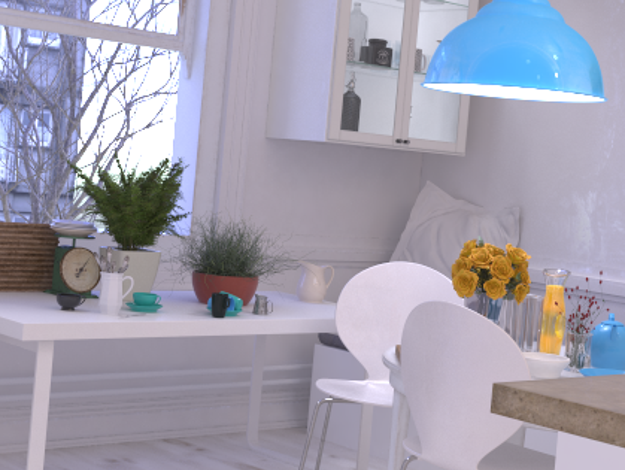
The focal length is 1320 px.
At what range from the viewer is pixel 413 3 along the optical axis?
218 inches

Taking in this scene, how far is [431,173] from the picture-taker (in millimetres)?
6156

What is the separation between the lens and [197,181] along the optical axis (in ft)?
17.8

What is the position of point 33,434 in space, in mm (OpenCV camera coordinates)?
(-809, 580, 3918)

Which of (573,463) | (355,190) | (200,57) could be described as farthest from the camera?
(355,190)

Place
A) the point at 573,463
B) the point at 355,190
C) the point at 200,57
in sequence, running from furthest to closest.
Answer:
the point at 355,190 → the point at 200,57 → the point at 573,463

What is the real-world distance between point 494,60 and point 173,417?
2351 millimetres

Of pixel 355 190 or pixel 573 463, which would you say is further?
pixel 355 190

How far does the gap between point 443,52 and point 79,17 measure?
184 centimetres

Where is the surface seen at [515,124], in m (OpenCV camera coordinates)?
(0.89, -0.49, 5.77)

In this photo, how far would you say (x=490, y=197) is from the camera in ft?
19.3

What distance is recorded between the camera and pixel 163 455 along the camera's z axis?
16.5ft

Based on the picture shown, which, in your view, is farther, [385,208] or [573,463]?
[385,208]

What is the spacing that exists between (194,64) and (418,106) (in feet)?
3.15

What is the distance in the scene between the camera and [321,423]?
5.57 m

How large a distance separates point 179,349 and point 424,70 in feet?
5.10

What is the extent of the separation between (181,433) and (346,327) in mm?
1287

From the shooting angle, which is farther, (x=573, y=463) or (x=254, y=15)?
(x=254, y=15)

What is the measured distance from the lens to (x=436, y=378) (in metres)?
3.21

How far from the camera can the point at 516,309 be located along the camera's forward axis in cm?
381

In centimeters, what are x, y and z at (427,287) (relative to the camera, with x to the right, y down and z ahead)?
(38, 17, 441)

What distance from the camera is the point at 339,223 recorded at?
5.91 meters

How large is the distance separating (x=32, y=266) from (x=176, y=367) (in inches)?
39.6
